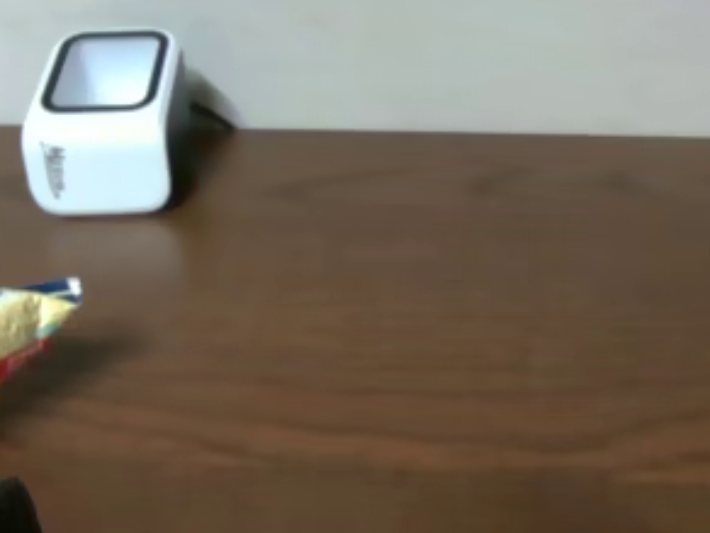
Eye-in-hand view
Please report the distance between the lens and the spot at 147,461. A rough figure will do. -> 331 mm
390 mm — is the spot at 679,66 closer than that to the camera? -> No
Verify: the spot at 173,147 has smaller depth from the camera than the spot at 113,356. -> No
Could you estimate how far the spot at 195,191 is from the camera? A rough figure will do. -> 538 mm
Say whether the spot at 378,147 is located less than 890 mm from the camera that shot this. -> Yes
